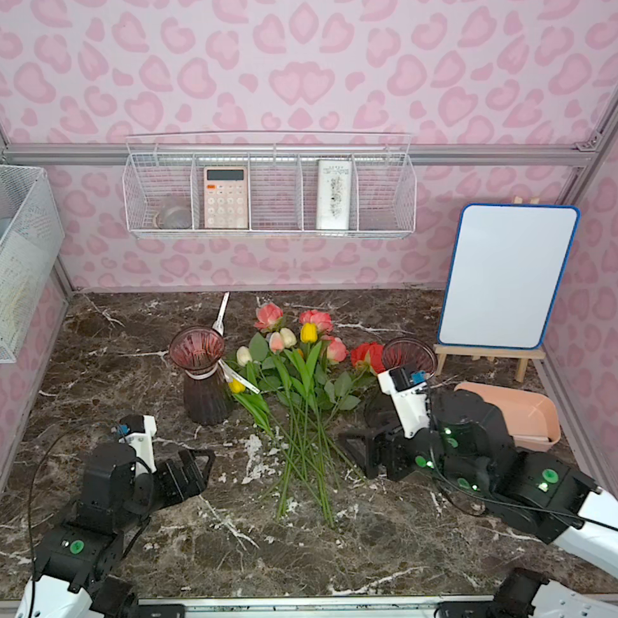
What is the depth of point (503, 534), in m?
0.843
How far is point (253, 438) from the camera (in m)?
0.965
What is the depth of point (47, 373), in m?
1.082
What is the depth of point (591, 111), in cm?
93.2
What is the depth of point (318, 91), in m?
0.902
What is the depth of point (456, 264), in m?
0.931
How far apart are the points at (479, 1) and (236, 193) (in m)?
0.524
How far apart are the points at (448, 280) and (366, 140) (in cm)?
33.2
